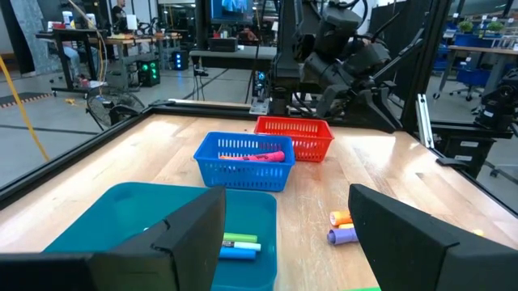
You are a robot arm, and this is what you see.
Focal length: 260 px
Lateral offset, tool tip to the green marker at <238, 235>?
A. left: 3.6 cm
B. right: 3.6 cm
A.
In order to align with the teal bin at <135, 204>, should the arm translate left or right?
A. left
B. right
A.
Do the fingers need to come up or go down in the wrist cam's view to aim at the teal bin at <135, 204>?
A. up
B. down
B.
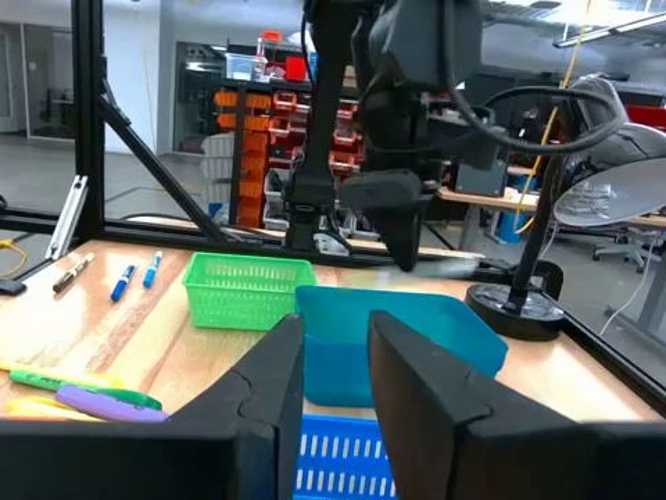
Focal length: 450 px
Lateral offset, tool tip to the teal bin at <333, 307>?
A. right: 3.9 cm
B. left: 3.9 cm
A.
